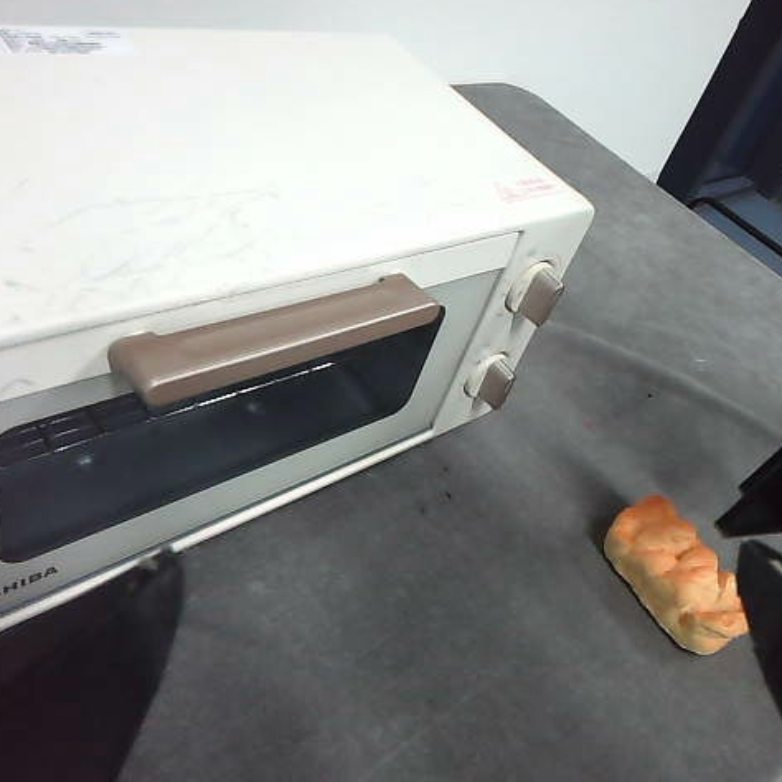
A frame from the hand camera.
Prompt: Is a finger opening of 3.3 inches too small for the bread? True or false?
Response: false

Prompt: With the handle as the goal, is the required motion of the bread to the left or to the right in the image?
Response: left

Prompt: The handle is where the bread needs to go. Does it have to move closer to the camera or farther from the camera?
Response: closer

